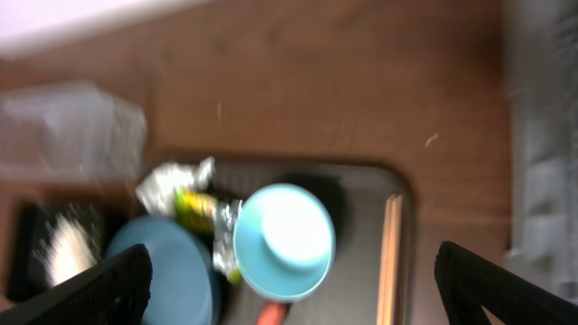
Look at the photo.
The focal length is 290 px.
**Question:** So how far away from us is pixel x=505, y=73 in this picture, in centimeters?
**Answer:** 29.4 centimeters

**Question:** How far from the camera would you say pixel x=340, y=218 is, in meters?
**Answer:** 0.345 meters

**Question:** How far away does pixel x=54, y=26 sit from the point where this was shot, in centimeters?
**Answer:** 63.9 centimeters

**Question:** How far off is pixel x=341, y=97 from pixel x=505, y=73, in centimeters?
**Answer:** 16.9 centimeters

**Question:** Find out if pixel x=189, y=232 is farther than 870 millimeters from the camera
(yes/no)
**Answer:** no

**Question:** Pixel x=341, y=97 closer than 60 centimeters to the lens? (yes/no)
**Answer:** yes

